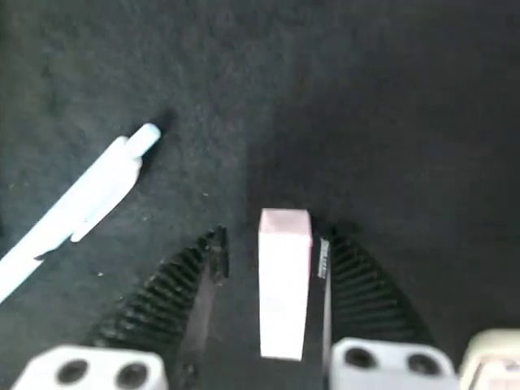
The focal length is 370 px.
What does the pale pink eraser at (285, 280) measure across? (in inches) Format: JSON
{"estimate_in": 0.6}
